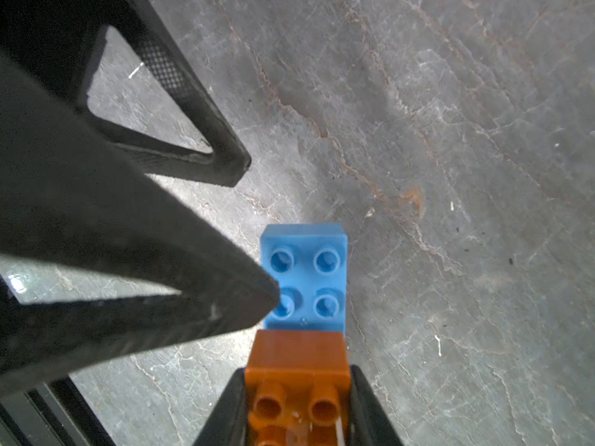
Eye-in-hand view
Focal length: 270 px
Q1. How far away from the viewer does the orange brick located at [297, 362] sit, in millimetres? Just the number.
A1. 83

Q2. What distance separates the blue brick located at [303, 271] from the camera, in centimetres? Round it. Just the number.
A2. 10

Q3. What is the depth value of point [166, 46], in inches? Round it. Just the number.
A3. 3

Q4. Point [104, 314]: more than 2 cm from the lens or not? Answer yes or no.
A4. Yes

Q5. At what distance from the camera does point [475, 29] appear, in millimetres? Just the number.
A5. 162

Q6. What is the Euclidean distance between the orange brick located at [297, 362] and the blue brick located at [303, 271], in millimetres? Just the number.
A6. 29

